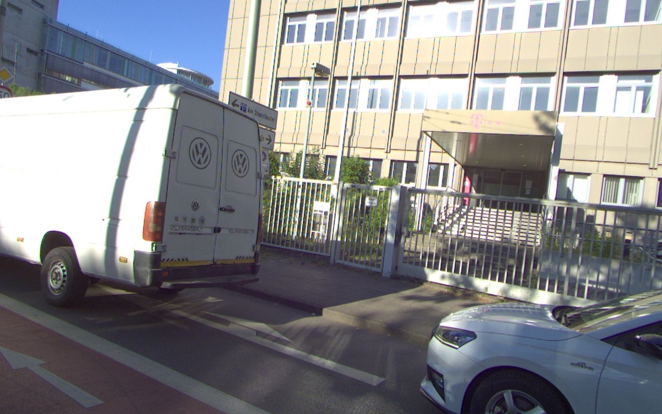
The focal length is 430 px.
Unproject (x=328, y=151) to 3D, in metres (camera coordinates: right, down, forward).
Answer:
(-0.20, -3.64, 29.82)

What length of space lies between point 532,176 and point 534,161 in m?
0.83

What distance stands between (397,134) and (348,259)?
18.5 metres

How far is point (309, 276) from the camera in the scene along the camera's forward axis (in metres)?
8.90

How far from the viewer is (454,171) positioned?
2625 cm

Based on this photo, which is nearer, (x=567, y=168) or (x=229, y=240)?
(x=229, y=240)

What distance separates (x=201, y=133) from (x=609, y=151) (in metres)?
24.0

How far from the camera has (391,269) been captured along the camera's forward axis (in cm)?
957

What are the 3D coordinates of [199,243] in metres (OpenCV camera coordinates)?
(-1.51, 0.40, 4.90)

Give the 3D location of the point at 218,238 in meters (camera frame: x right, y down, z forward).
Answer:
(-1.37, 0.37, 5.20)

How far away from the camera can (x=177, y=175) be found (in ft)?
15.2

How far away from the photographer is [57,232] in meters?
5.02

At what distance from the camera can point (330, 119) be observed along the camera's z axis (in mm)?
29964

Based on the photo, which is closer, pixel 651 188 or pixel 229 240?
pixel 229 240

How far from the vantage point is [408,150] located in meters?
27.3

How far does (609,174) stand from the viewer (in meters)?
22.7

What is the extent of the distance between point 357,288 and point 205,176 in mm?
4231

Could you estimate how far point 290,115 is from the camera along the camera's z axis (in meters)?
31.4

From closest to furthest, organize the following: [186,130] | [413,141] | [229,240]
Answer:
[186,130] → [229,240] → [413,141]

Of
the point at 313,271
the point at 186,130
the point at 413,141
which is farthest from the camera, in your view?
the point at 413,141

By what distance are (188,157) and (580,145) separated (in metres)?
24.1

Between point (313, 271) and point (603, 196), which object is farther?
point (603, 196)

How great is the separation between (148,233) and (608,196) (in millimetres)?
28901
